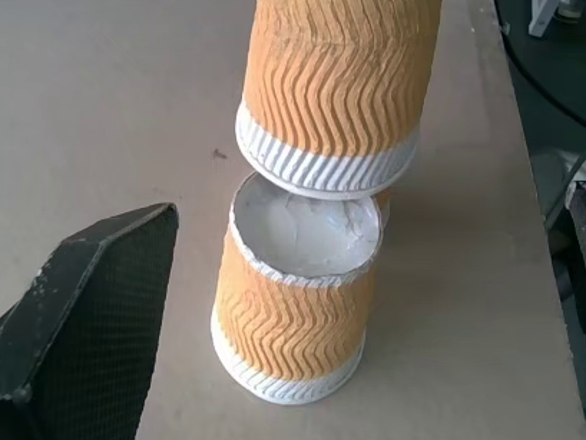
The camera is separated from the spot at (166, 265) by 4 in.
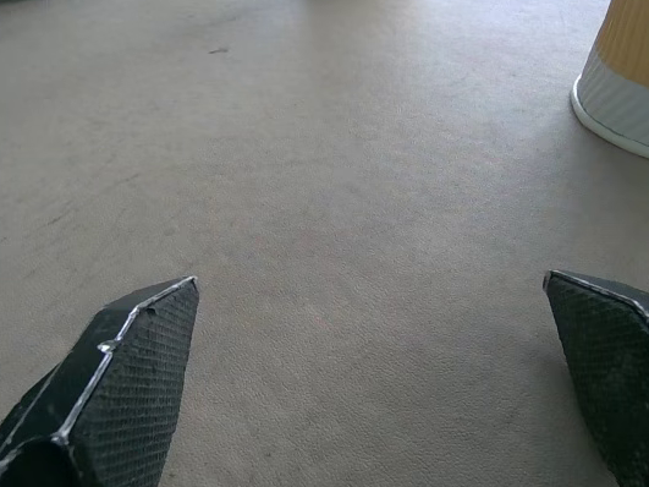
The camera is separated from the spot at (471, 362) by 4 in.
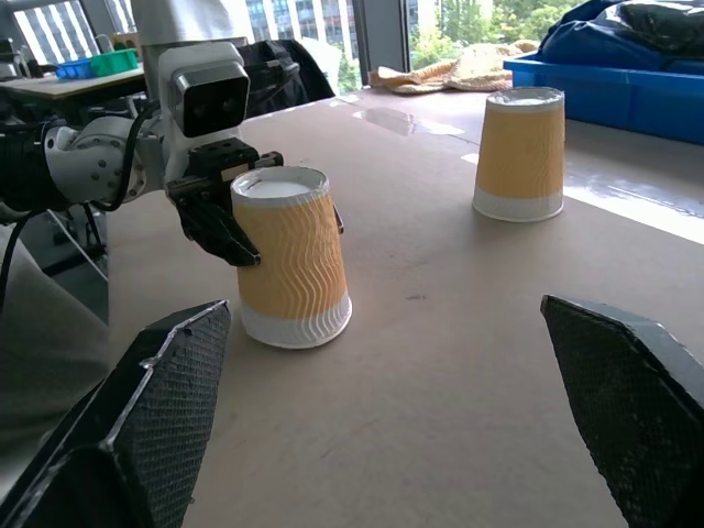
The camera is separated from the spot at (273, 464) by 8 in.
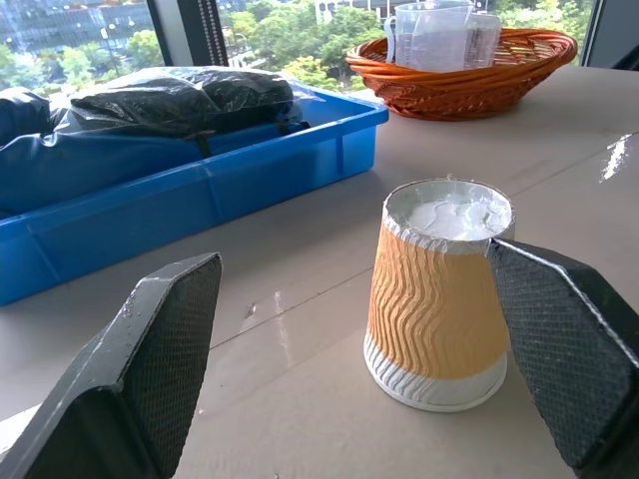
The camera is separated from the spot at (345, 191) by 14 in.
